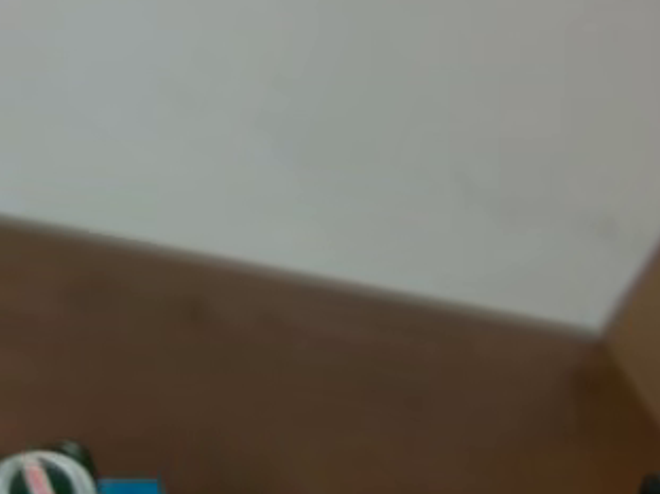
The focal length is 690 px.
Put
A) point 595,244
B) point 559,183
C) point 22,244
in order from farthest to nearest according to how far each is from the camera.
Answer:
point 595,244
point 559,183
point 22,244

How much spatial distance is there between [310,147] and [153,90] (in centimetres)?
14.0

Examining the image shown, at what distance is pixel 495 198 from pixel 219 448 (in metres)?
0.354

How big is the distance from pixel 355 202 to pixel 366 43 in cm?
14.4

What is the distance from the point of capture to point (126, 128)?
0.561 metres

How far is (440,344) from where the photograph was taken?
650 millimetres

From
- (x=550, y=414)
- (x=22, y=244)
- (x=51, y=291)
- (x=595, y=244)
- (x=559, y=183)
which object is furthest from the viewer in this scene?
(x=595, y=244)

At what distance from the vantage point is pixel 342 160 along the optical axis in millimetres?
610

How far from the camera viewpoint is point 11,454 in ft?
1.301

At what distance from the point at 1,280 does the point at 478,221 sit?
0.427 meters

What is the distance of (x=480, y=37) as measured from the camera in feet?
1.877

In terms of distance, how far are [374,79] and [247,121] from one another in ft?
0.363

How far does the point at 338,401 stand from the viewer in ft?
1.757

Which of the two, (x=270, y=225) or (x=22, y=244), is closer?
(x=22, y=244)

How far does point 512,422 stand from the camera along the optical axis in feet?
1.926

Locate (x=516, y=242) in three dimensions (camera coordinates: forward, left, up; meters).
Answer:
(0.689, -0.182, 0.004)

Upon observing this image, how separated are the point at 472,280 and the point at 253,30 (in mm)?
333

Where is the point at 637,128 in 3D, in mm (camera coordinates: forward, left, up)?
(643, -277, 107)

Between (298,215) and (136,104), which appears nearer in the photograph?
(136,104)

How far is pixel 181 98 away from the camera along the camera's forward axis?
0.556 m

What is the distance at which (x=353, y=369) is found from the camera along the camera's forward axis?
575 mm

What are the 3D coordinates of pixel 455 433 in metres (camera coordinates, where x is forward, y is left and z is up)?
(0.552, -0.100, -0.149)

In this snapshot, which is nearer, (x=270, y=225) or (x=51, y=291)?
(x=51, y=291)
